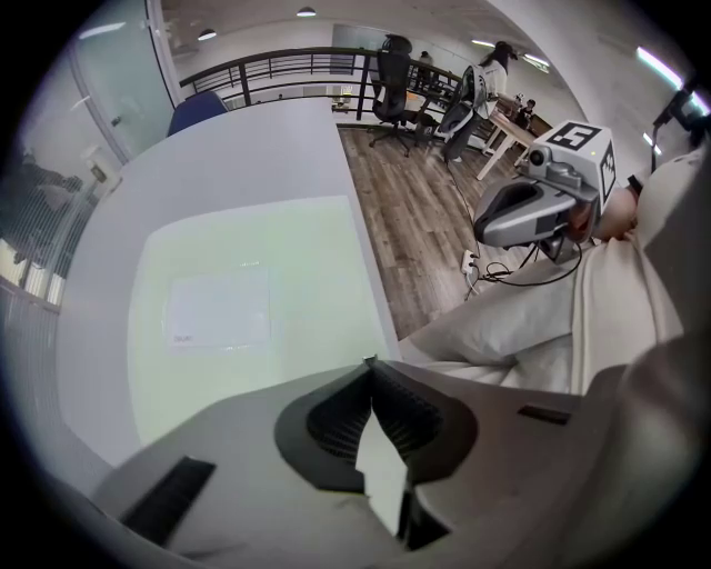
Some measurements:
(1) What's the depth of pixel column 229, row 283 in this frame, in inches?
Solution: 4.7 inches.
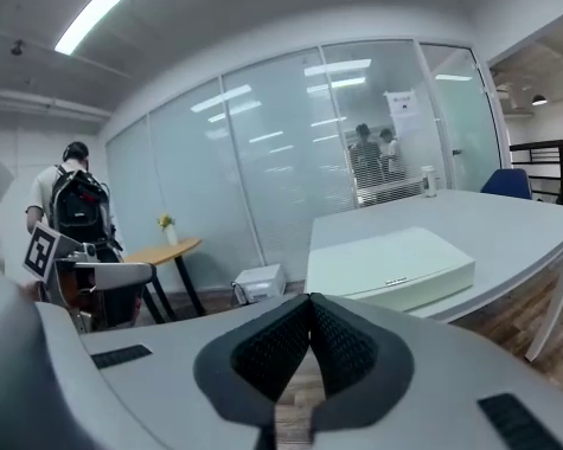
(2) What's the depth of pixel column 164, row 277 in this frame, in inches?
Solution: 88.8 inches.
